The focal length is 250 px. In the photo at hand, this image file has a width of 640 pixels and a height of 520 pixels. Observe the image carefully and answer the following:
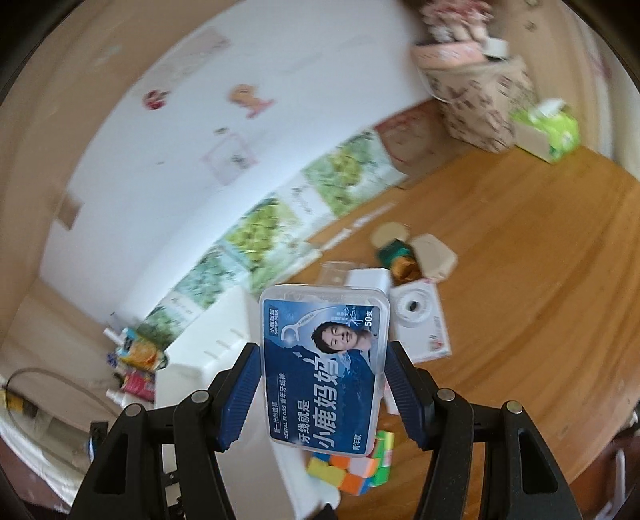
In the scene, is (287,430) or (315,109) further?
(315,109)

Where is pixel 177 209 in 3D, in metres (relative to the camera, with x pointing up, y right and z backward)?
(0.133, -0.268, -0.381)

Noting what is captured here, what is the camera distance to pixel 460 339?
0.223 meters

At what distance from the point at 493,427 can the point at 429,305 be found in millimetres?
193

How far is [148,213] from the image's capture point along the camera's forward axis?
0.363 metres

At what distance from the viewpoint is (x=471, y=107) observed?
11.09 inches

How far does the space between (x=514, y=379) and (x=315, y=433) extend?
19.5cm

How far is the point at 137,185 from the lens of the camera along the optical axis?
1.056 feet

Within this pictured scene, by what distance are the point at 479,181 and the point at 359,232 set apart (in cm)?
22.3

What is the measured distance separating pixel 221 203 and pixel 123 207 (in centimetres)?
20.4

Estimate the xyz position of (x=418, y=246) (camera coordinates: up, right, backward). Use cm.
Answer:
(4.4, 11.6, -28.5)

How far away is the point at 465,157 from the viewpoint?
0.360m

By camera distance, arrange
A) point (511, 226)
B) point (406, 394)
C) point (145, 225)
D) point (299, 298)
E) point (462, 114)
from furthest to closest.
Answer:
point (145, 225)
point (462, 114)
point (511, 226)
point (299, 298)
point (406, 394)

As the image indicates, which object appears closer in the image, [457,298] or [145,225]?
[457,298]

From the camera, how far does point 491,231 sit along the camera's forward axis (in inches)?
10.35

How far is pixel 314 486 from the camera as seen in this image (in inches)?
6.70

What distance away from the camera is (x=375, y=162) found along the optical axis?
43.0cm

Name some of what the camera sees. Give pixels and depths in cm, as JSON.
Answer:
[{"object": "tabletop", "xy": [520, 260], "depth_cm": 22.1}, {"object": "wall", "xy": [260, 228], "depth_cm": 46.0}, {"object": "basket", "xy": [208, 348], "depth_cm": 41.2}]
